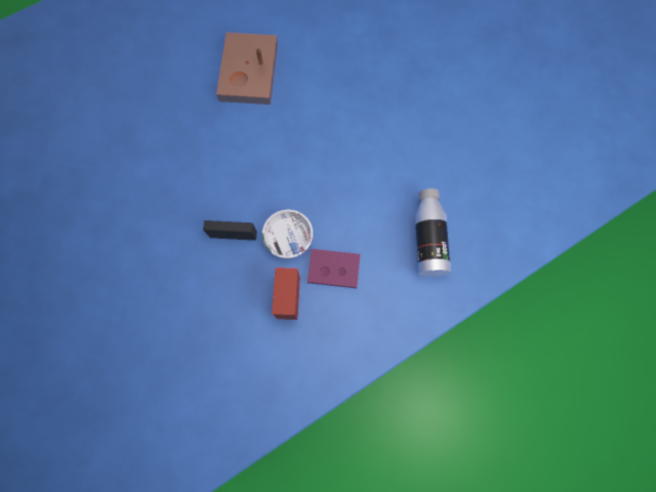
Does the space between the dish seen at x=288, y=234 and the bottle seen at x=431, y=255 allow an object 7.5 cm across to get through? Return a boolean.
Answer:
True
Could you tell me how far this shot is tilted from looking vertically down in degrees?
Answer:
16
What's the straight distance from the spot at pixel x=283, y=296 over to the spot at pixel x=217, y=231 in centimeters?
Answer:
14.2
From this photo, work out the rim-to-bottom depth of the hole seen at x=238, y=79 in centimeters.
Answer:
0.9
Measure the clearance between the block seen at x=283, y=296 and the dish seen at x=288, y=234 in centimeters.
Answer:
2.4
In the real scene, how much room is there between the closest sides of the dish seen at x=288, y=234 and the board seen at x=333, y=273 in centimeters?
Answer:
0.5
